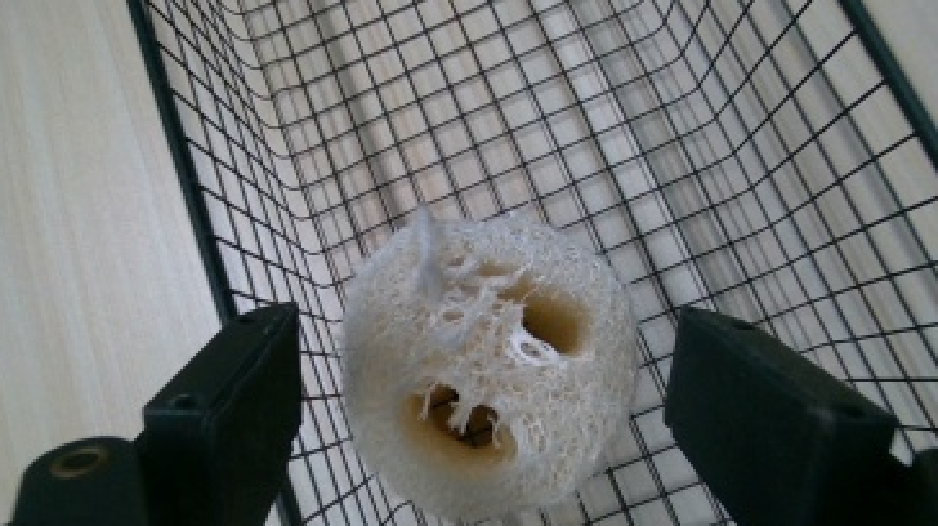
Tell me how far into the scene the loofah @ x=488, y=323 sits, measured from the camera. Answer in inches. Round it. The camera is 3 inches from the loofah @ x=488, y=323.
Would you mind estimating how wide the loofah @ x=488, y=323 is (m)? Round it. About 0.05 meters.
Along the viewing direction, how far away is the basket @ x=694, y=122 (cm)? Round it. That's 19 centimeters.
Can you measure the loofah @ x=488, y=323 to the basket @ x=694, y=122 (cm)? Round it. Close to 15 centimeters.
